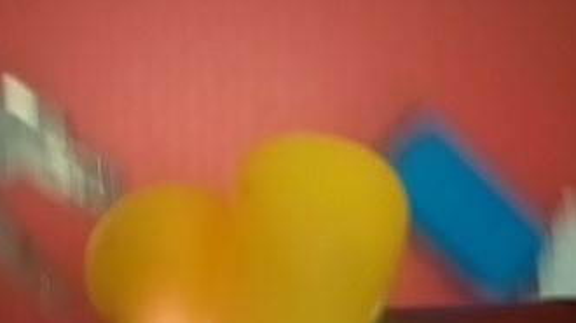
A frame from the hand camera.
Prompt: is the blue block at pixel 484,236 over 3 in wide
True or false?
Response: false

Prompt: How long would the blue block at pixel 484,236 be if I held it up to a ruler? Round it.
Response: Around 3 in, longest side.

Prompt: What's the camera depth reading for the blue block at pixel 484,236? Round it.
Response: Close to 8 in.

